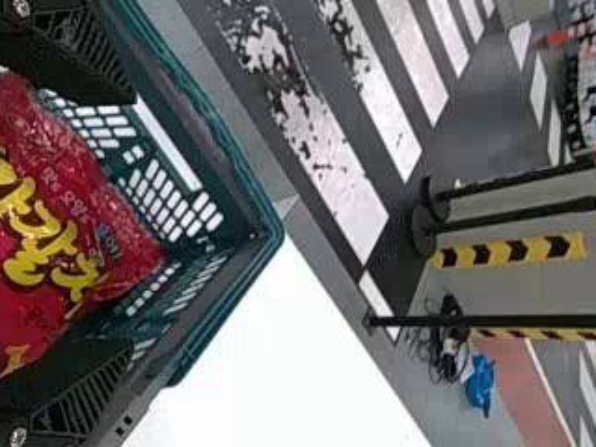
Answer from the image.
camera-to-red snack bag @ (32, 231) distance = 24.1 cm
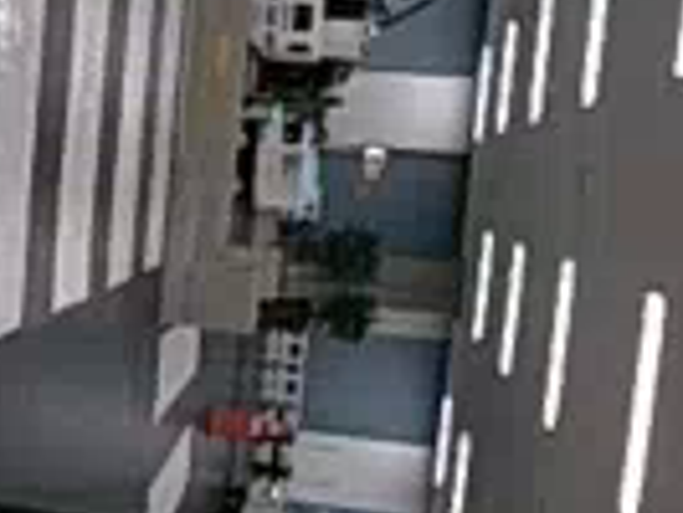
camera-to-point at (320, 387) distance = 1312.1 cm
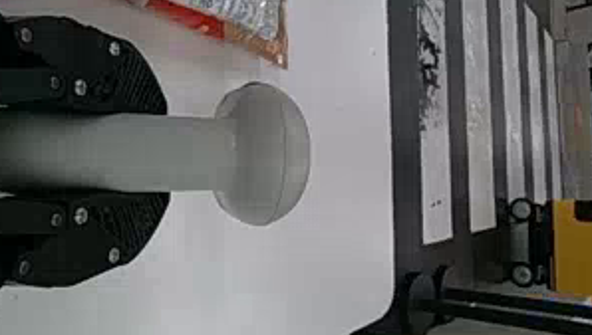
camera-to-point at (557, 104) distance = 537.3 cm
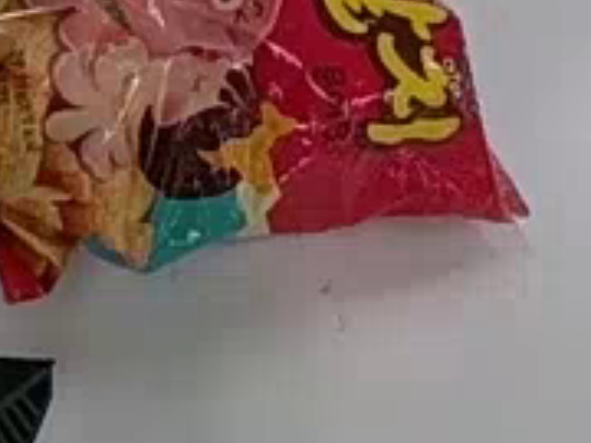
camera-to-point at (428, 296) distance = 27.2 cm
